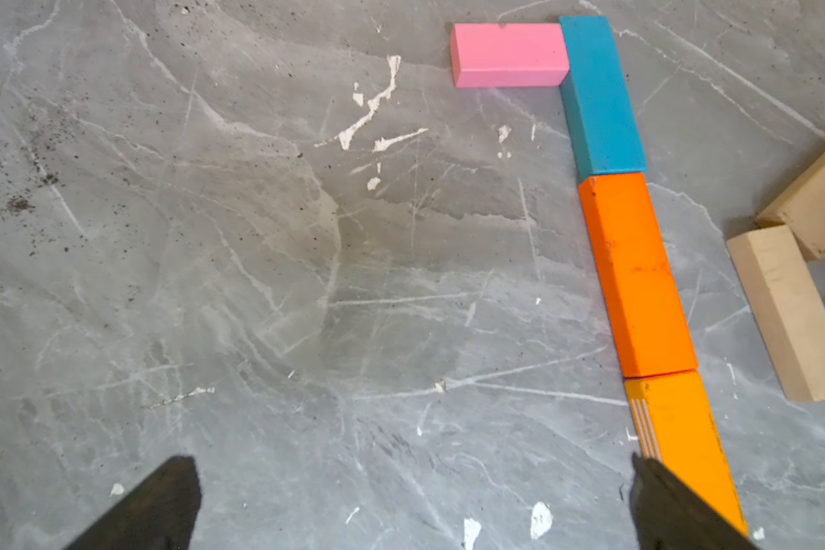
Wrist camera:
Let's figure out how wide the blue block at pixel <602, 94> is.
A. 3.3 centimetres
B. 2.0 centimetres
A. 3.3 centimetres
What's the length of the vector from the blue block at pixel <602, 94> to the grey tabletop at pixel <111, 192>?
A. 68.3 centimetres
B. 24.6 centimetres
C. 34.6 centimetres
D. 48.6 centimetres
B. 24.6 centimetres
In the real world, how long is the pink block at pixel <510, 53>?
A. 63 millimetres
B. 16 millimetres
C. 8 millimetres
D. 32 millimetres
A. 63 millimetres
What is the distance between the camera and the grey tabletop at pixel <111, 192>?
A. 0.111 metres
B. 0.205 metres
B. 0.205 metres
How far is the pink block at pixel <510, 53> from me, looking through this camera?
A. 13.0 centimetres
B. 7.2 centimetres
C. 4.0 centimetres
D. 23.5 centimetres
D. 23.5 centimetres
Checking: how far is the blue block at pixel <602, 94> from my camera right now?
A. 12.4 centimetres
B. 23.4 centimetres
B. 23.4 centimetres
